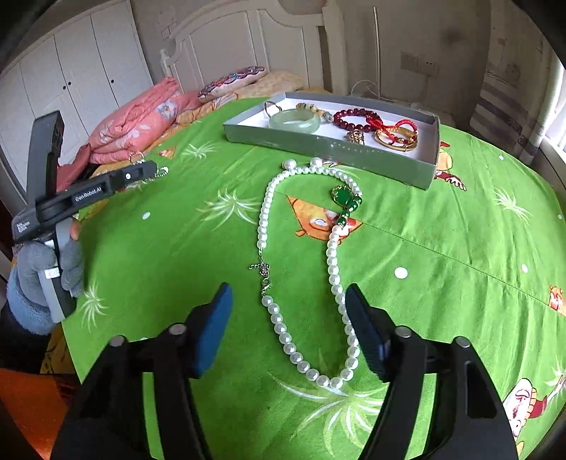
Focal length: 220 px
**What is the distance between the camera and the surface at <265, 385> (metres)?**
Approx. 0.108 m

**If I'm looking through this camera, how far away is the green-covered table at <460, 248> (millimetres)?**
Approx. 139 mm

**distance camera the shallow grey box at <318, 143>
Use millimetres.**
Approx. 223 mm

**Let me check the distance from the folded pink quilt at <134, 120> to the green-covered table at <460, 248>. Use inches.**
Approx. 48.7 in

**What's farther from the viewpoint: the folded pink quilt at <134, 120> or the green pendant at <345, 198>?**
The folded pink quilt

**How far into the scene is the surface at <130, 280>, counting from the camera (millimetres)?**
Approx. 174 mm

